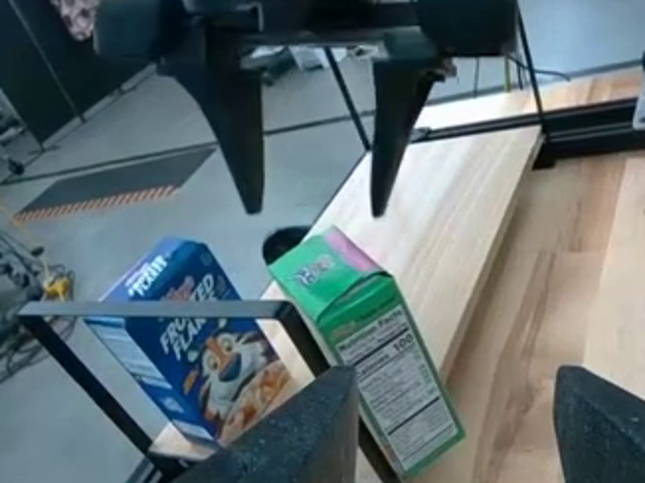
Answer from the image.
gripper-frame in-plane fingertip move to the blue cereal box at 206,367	left by 12.8 centimetres, then down by 12.8 centimetres
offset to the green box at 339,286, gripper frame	left by 3.8 centimetres, then down by 4.7 centimetres, then forward by 17.7 centimetres
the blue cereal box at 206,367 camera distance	39.1 centimetres
